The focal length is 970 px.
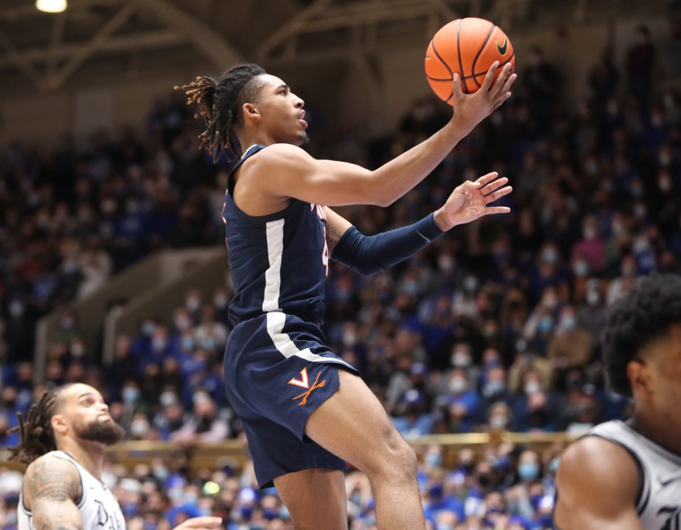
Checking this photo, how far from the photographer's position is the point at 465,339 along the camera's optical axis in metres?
12.8

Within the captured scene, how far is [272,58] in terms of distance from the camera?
20688 mm

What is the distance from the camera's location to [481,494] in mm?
9195

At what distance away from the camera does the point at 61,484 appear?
14.5ft

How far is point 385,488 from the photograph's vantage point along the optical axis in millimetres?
3490

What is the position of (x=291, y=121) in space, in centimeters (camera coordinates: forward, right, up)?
(420, -21, 62)

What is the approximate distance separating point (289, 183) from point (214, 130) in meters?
0.74

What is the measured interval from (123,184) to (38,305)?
3494 millimetres

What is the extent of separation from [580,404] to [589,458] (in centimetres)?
814

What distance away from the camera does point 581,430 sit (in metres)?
10.0

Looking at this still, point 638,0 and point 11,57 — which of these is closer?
point 638,0

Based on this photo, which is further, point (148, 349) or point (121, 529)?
point (148, 349)

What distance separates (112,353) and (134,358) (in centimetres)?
192

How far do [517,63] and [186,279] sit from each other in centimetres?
759

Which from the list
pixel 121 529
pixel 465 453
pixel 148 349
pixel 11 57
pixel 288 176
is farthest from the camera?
pixel 11 57

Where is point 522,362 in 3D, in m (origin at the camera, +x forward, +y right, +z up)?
(11.52, 2.16, -1.16)

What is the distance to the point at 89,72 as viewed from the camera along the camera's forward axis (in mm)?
24359

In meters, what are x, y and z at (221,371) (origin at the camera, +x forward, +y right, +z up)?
(14.14, -1.74, -1.54)

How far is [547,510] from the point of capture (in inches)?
319

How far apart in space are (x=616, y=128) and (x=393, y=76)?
6247mm

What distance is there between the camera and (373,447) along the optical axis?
354cm

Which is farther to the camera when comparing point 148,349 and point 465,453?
point 148,349

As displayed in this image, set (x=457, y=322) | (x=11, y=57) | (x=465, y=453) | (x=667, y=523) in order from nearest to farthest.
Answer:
1. (x=667, y=523)
2. (x=465, y=453)
3. (x=457, y=322)
4. (x=11, y=57)
